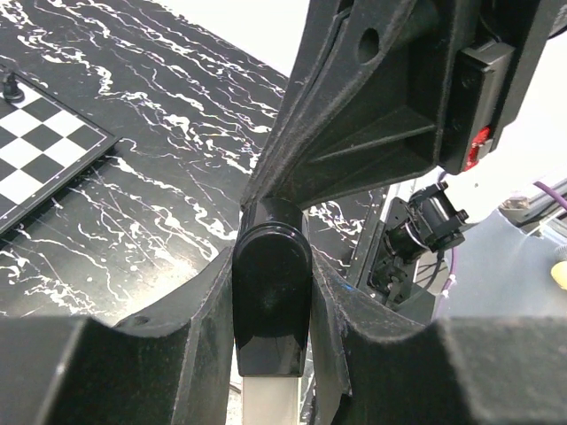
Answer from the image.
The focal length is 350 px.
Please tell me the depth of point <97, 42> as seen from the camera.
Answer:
59.6 centimetres
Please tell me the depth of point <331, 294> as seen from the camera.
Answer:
9.4 centimetres
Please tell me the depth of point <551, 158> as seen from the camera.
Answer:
36.8 centimetres
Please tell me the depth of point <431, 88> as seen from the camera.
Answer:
11.7 centimetres
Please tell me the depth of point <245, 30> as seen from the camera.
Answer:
72.0 centimetres
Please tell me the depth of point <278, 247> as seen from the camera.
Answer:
11.2 centimetres
